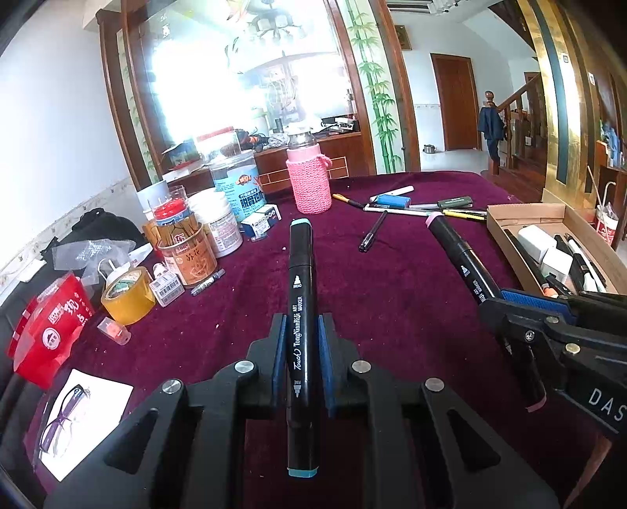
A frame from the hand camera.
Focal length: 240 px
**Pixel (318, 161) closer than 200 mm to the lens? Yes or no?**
no

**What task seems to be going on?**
Grippers are picking up markers from the table, perhaps to put them in the cardboard box.

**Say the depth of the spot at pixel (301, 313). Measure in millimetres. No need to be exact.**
115 mm

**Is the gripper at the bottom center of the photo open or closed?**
Closed on an object

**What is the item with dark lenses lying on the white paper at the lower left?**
A pair of glasses

